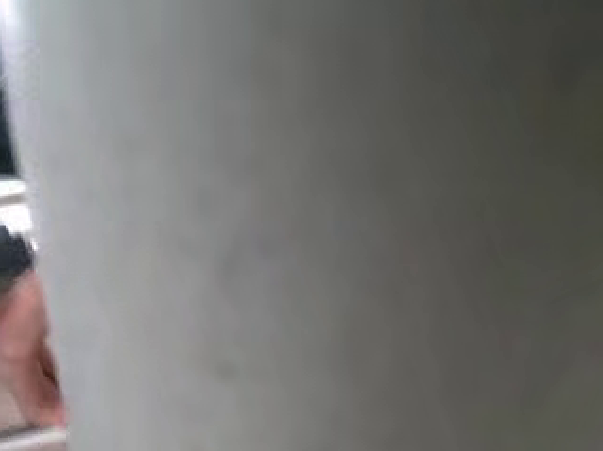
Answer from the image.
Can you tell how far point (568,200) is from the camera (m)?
The range from the camera to point (568,200) is 0.042 m.
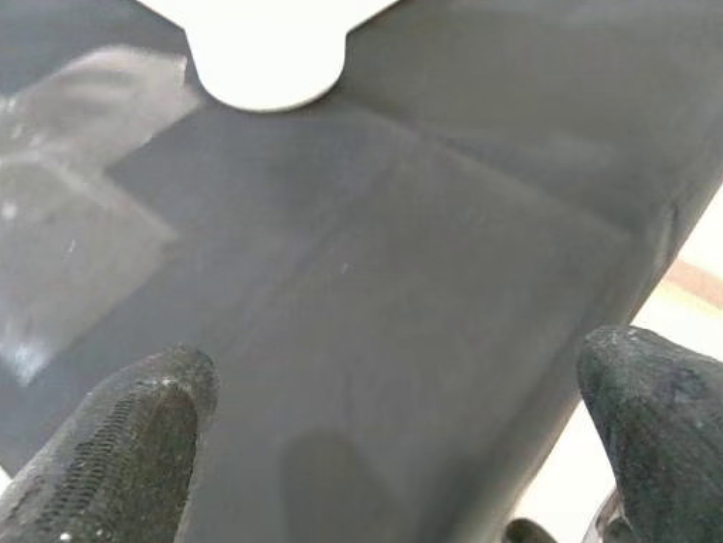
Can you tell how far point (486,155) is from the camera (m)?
The range from the camera to point (486,155) is 0.255 m.
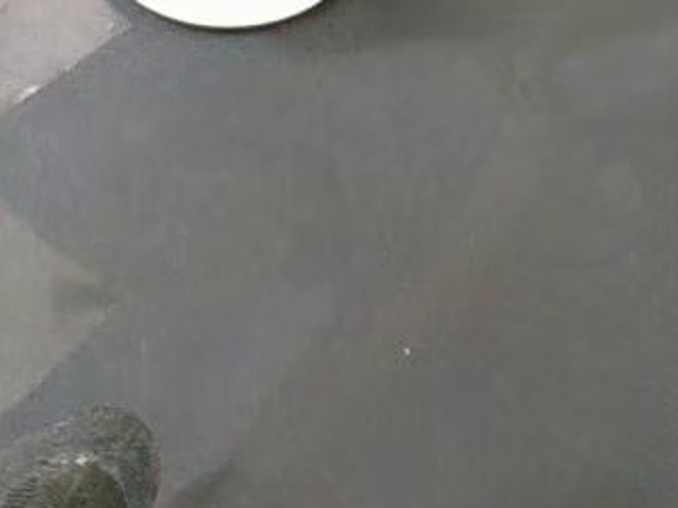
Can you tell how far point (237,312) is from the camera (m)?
The range from the camera to point (237,312) is 0.162 m.
